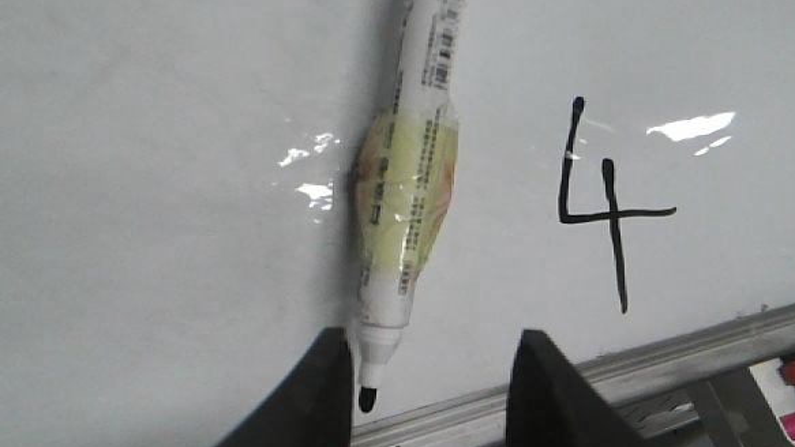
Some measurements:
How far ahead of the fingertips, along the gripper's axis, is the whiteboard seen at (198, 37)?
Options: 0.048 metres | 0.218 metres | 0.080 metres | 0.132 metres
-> 0.080 metres
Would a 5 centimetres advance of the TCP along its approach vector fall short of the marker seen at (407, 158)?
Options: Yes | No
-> Yes
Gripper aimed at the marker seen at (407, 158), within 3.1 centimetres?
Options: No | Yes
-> Yes
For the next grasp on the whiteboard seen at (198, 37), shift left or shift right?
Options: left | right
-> left
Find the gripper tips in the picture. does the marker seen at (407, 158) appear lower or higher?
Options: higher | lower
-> higher
